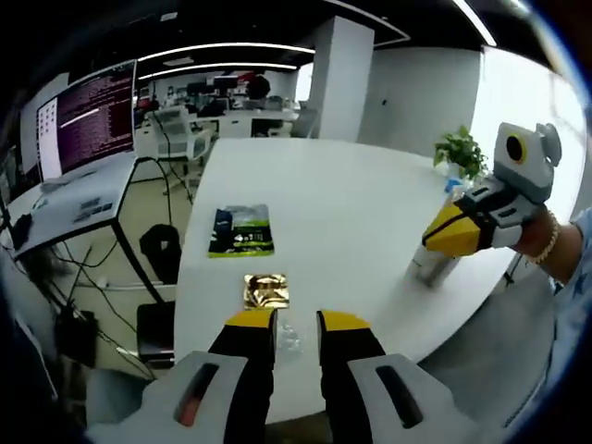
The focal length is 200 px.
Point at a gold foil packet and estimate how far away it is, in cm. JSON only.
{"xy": [265, 290], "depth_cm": 27.0}
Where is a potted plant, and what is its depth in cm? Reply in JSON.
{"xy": [459, 148], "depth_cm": 80.7}
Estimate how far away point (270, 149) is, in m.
0.865
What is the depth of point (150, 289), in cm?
62.3
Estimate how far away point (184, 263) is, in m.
0.286
